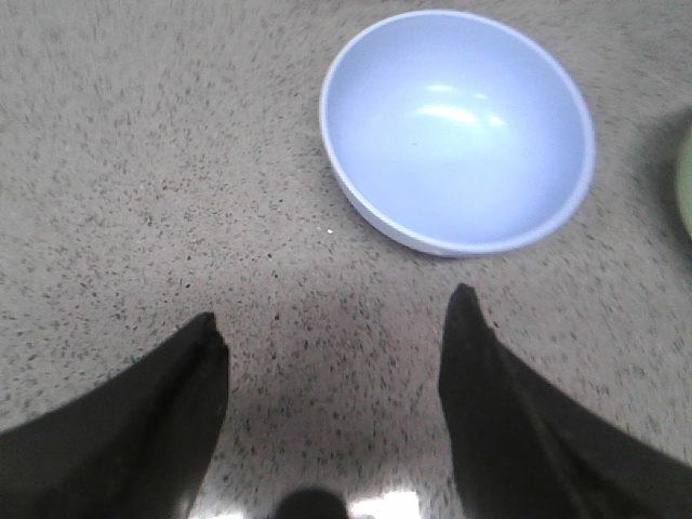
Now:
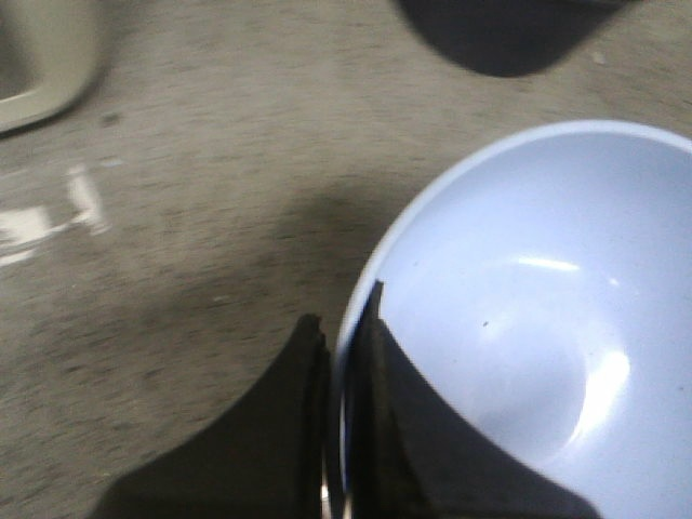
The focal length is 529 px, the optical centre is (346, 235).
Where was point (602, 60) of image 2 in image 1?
out of view
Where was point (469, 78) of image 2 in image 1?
out of view
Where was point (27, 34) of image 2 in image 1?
out of view
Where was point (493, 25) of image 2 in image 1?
out of view
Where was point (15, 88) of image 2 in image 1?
out of view
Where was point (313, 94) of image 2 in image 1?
out of view
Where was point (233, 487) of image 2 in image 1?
on the gripper
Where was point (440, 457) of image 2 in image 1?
on the gripper
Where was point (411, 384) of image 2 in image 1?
on the gripper
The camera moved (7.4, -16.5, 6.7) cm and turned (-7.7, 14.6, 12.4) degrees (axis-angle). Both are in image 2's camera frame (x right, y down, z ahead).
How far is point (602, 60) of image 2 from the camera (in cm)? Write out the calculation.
Same point in image 1: out of view, so can't triangulate
Depth ≈ 38.8 cm
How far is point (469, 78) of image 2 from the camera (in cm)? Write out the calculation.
Same point in image 1: out of view, so can't triangulate
Depth ≈ 34.9 cm
